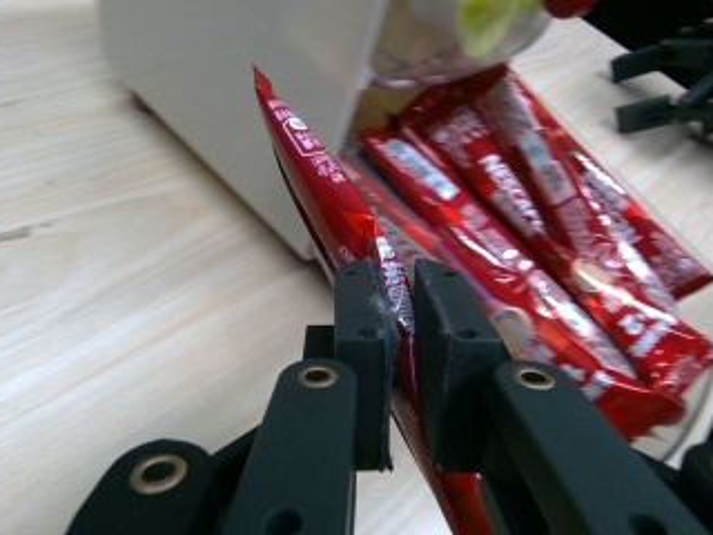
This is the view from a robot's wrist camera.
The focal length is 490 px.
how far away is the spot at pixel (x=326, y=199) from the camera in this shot 10.7 cm.
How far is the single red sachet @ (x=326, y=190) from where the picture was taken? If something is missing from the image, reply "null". 10.7 cm.
